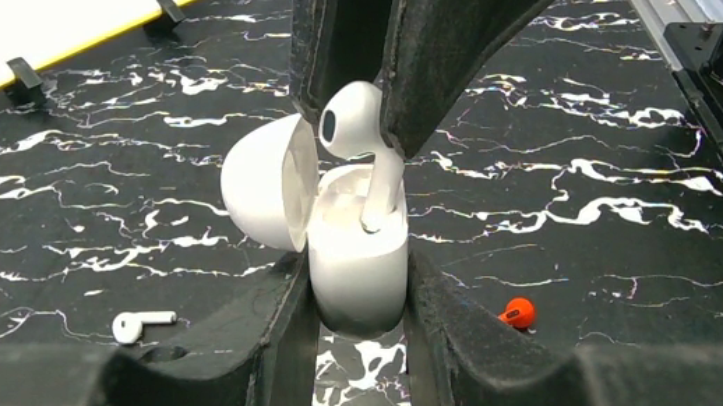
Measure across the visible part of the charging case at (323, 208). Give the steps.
Real span ≈ 4.7 cm
Edge pixels: (254, 131), (404, 298)
Apparent span = √((404 - 254)² + (298 - 131)²) = 224 px
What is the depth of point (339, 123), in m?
0.102
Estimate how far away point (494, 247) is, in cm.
34.0
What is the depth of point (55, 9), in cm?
48.8
